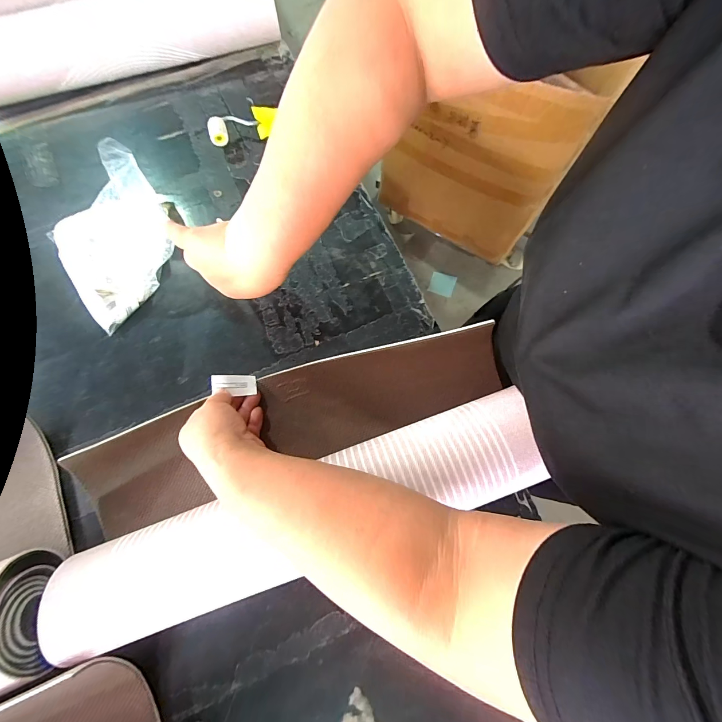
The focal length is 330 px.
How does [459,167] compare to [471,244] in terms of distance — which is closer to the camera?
[459,167]

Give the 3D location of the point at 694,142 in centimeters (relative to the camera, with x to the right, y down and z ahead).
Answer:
(14.8, -9.7, 14.5)

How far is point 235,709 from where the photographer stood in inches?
12.98

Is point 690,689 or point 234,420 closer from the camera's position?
point 690,689

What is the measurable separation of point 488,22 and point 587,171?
3.88 inches

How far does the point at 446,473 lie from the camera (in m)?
0.308

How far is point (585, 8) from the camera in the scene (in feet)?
0.504

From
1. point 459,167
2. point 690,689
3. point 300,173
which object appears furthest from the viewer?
point 459,167

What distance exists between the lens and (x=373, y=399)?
1.291 ft

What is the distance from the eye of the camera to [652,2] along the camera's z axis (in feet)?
0.478

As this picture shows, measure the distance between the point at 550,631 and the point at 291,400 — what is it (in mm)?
310

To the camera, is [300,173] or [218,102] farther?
[218,102]

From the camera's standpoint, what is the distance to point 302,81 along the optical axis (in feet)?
0.723

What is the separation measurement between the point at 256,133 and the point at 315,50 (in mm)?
375

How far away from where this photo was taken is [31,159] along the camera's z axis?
512mm

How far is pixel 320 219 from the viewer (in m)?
0.279

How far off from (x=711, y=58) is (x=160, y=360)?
512mm

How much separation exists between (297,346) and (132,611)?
1.005 ft

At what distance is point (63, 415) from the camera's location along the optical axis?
0.408 m

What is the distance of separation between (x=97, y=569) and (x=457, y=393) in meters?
0.397

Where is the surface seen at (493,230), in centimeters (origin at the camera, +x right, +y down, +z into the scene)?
(43.3, -42.6, 106.6)

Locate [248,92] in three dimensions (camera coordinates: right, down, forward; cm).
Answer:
(-18.7, -44.9, 54.6)

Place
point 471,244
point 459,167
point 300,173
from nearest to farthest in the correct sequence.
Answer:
point 300,173 < point 459,167 < point 471,244
